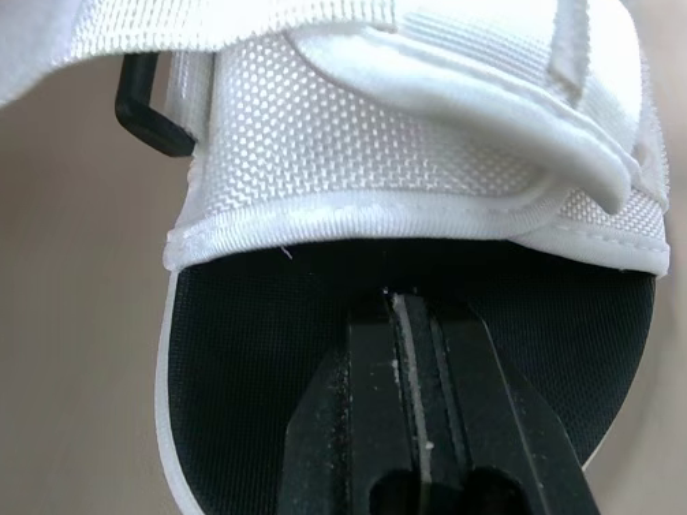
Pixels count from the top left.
Input: Depth reading at the spot at column 654, row 232 in centimeters? Just the number.
Output: 11.6
Input: Distance of the spot at column 325, row 174 from the lens in centimeters? Just the number.
Output: 8.1
Input: How far back from the spot at column 559, row 480 is the spot at column 221, row 411 along the optical axis in centimeters? Just the number.
Output: 4.0
